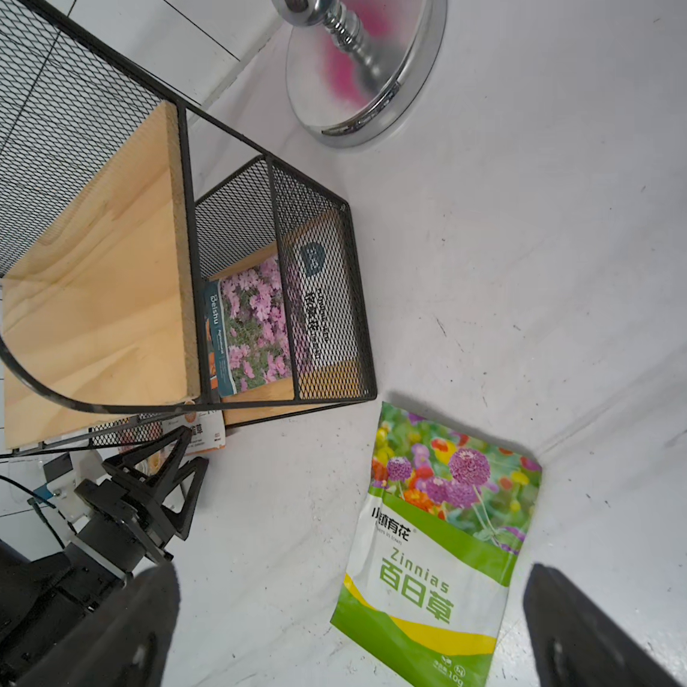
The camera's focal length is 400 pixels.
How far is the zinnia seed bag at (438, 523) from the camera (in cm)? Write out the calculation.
Physical size ~ 17.6 cm
Edges: (397, 672), (464, 434)
Size in the image = sqrt((464 - 397)**2 + (672 - 434)**2) = 247 px
Distance from the camera = focal length * physical size / size in the image = 400 * 17.6 / 247 = 28.5 cm
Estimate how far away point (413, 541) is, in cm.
29.3
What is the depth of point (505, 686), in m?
0.263
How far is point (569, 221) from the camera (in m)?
0.248
